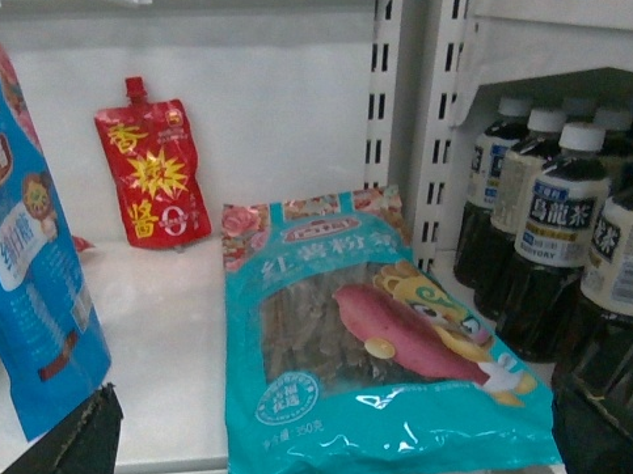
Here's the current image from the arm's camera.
[request] How far in the gripper's pointing direction does the blue bag at (13, 240) lie beyond the fingertips? Measure in centimeters.
[reply] I'd say 20.2 centimetres.
[request] For the blue bag at (13, 240), what's the left/right correction for the gripper? Measure in centimeters.
[reply] Should be 16.3 centimetres left.
[request] Would the gripper still be short of the teal snack bag at (366, 345) after advancing 14 centimetres in the direction it points? (yes/no)
[reply] yes
[request] To center the gripper on the teal snack bag at (366, 345), go left or right?
[reply] Right for the teal snack bag at (366, 345).
